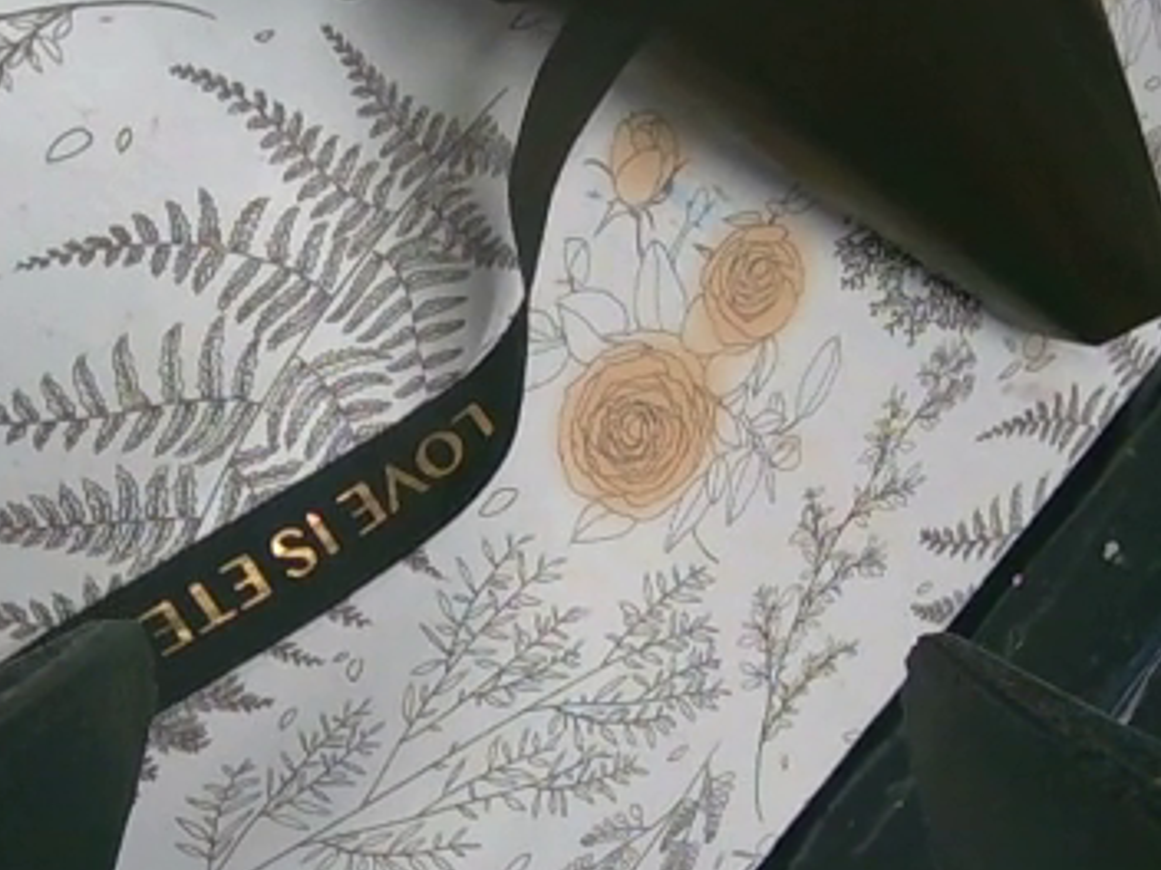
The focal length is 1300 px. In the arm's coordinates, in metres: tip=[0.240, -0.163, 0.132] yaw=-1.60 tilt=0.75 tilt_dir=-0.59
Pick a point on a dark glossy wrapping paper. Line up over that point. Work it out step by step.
Dark glossy wrapping paper: at (902, 34)
Going straight down, the gripper lands at: (263, 454)
Error right in the picture ≈ 0.107 m
Error up in the picture ≈ 0.078 m
Picture right, in the arm's axes = (cos(yaw), sin(yaw)) = (cos(-1.60), sin(-1.60)) = (-0.029, -1.000)
Picture up, in the arm's axes = (-sin(yaw), cos(yaw)) = (1.000, -0.029)
Move = error right × picture right + error up × picture up = 0.107 × (-0.029, -1.000) + 0.078 × (1.000, -0.029) = (0.075, -0.109) m
Target = tip + move = (0.240, -0.163) + (0.075, -0.109) = (0.315, -0.272) m
Distance to move = √(0.075² + (-0.109)²) = 0.132 m
Already lined up (within 0.02 m)? 0.132 ≥ 0.02, so no
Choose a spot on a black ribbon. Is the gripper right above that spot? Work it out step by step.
Black ribbon: at (331, 535)
Going straight down, the gripper lands at: (263, 454)
Error right in the picture ≈ 0.012 m
Error up in the picture ≈ -0.017 m
Picture right, in the arm's axes = (cos(yaw), sin(yaw)) = (cos(-1.60), sin(-1.60)) = (-0.029, -1.000)
Picture up, in the arm's axes = (-sin(yaw), cos(yaw)) = (1.000, -0.029)
Move = error right × picture right + error up × picture up = 0.012 × (-0.029, -1.000) + (-0.017) × (1.000, -0.029) = (-0.017, -0.012) m
Target = tip + move = (0.240, -0.163) + (-0.017, -0.012) = (0.223, -0.175) m
Distance to move = √((-0.017)² + (-0.012)²) = 0.021 m
Lined up (within 0.02 m)? 0.021 ≥ 0.02, so no
